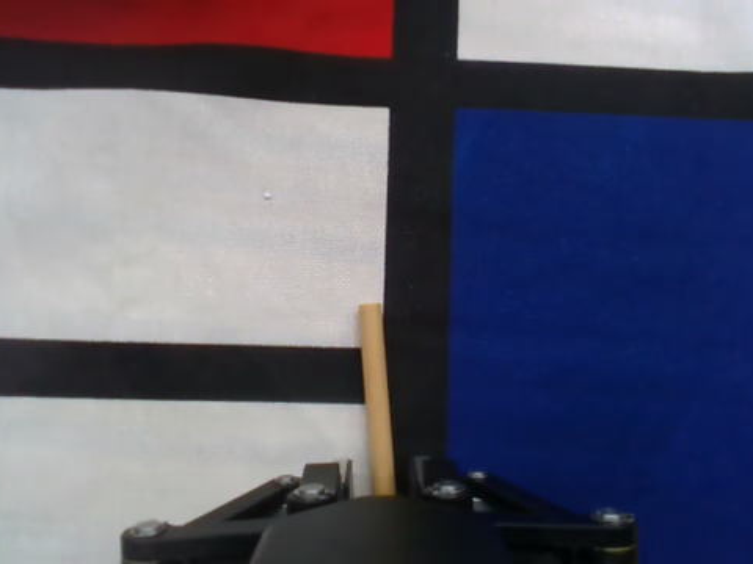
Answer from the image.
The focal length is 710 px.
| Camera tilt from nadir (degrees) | 8 |
